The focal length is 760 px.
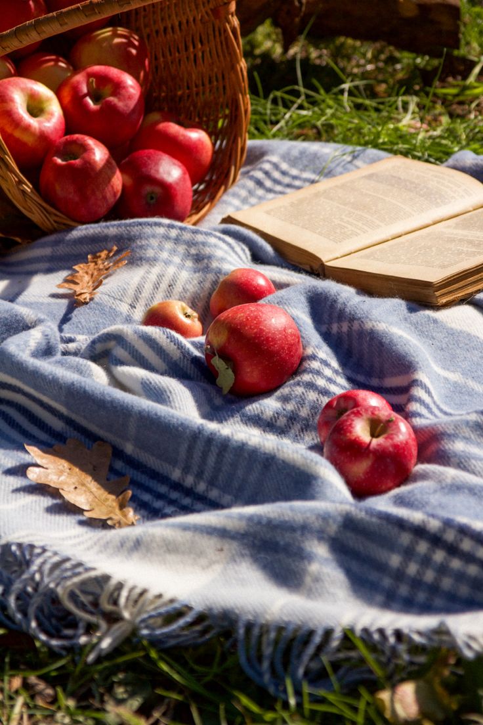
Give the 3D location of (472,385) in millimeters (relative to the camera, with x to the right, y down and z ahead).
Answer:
(531, 52, 1747)

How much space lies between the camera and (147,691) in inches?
47.6

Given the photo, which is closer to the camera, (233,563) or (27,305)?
(233,563)

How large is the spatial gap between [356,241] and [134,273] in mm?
646

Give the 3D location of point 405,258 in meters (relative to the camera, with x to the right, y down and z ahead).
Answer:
(0.45, -0.29, 2.09)

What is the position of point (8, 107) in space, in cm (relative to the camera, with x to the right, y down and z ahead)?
(-69, -75, 224)

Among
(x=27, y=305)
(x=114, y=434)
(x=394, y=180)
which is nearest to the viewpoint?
(x=114, y=434)

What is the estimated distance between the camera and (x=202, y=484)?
4.89 ft

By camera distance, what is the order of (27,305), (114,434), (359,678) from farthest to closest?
1. (27,305)
2. (114,434)
3. (359,678)

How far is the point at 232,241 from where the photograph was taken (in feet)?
7.43

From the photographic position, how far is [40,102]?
7.68ft

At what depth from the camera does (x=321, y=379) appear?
68.4 inches

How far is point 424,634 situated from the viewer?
1.11 m

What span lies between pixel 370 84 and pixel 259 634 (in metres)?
3.38

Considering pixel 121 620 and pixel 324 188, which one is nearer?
pixel 121 620

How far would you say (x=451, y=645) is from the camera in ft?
3.59

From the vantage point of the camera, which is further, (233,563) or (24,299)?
(24,299)

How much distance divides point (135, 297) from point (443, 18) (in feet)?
7.92

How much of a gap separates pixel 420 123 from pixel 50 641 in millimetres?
2878

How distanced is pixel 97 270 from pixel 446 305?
3.17ft

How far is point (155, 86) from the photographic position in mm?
2814

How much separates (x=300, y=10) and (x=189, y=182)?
1607 mm

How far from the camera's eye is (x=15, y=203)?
219 centimetres
